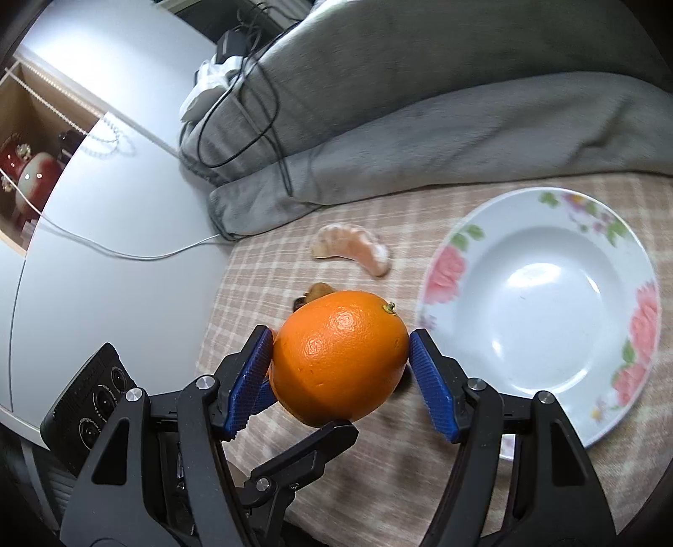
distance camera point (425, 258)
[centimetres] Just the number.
22.4
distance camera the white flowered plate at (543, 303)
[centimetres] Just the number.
13.8
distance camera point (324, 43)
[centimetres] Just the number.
17.4
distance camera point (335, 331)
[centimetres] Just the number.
11.1
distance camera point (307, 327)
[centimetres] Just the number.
11.7
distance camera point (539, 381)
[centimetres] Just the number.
11.8
